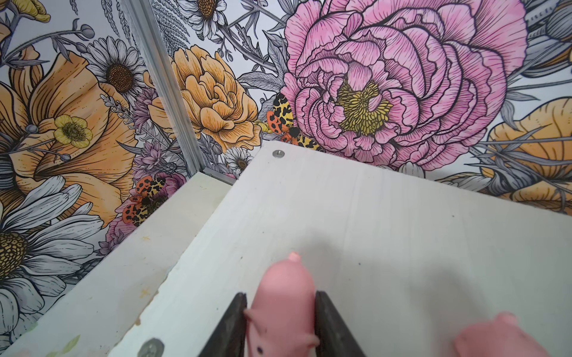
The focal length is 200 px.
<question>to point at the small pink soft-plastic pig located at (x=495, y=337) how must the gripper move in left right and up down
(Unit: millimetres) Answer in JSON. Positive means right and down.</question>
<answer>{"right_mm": 91, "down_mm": 2}</answer>
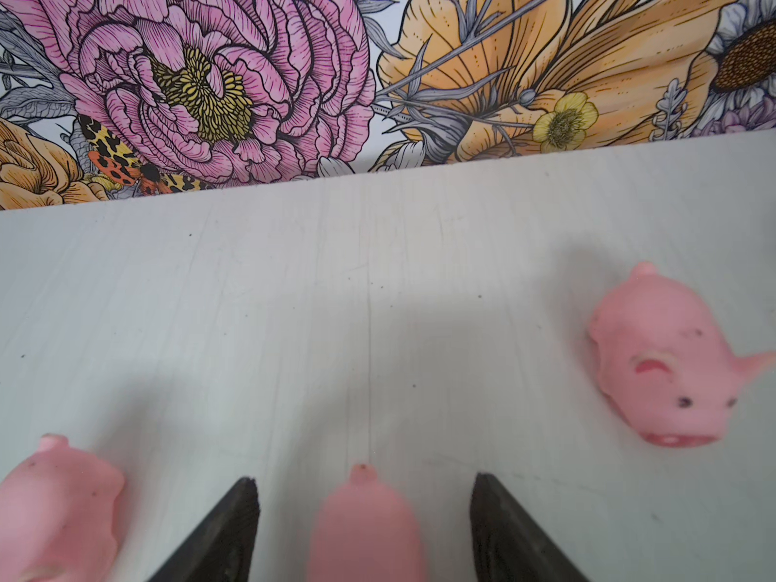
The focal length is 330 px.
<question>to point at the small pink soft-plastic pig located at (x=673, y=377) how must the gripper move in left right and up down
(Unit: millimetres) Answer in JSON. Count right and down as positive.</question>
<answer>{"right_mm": 83, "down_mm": -33}</answer>
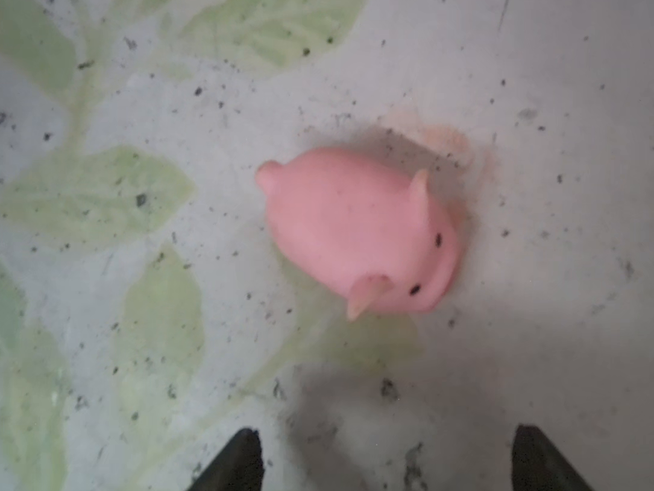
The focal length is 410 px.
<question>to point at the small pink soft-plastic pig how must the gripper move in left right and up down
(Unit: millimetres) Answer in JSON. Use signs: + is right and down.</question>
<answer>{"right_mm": -5, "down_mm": -47}</answer>
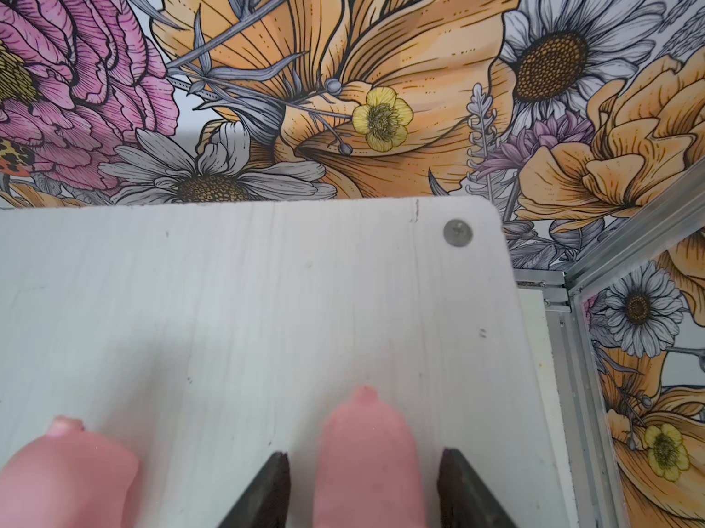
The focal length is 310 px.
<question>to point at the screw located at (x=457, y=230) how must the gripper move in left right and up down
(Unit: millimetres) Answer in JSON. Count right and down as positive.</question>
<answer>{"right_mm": 42, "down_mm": -49}</answer>
